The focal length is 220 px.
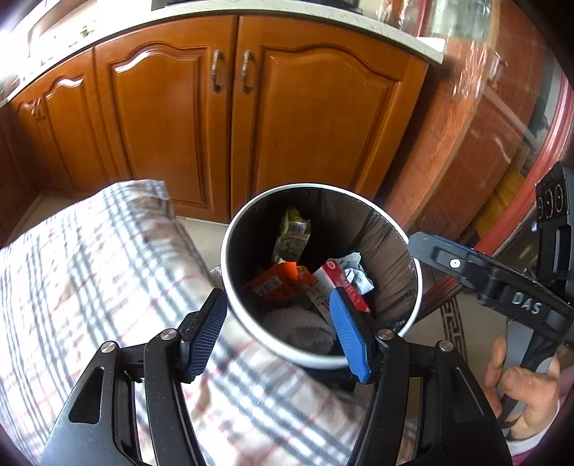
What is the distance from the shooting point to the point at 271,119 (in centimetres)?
49.9

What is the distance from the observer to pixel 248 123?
50.9cm

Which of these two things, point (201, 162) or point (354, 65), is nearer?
point (354, 65)

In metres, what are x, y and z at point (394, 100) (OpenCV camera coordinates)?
(0.284, -0.327, 0.404)

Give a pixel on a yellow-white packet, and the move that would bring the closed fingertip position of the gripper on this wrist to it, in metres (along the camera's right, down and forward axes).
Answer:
(294, 233), offset (0.020, -0.037, 0.119)

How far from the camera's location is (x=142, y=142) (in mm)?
554

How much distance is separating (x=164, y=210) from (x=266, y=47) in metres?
0.411

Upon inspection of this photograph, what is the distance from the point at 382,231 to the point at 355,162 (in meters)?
0.378

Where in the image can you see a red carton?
(341, 284)

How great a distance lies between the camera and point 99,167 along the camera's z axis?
62.3cm

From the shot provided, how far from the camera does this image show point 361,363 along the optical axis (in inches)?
2.68

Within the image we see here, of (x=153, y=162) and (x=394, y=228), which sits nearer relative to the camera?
(x=394, y=228)

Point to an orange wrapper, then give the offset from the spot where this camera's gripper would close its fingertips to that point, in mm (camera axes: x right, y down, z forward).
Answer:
(276,284), offset (0, 16, 100)

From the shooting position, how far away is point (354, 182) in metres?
0.612

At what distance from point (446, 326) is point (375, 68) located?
95.5 cm

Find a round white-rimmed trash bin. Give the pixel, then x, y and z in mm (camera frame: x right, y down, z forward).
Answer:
(229, 229), at (-43, -6, 201)

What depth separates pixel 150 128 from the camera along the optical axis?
0.520m

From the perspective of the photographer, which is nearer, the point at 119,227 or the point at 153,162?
the point at 119,227

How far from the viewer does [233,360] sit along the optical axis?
0.141 meters

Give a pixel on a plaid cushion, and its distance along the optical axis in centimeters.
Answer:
(89, 269), 16.9 centimeters

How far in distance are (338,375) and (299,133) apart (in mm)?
526

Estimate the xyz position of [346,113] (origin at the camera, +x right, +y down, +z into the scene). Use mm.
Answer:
(169, -298, 462)
